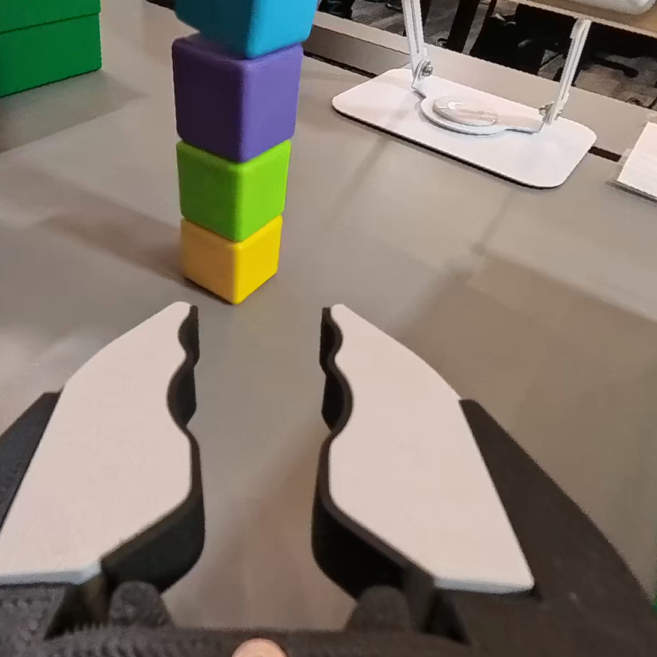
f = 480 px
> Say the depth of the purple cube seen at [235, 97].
approximately 19.1 centimetres
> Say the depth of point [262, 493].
approximately 19.9 centimetres
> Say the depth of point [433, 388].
approximately 10.2 centimetres
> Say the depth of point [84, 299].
approximately 25.5 centimetres
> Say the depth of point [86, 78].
approximately 45.5 centimetres
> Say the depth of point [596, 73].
approximately 315.4 centimetres
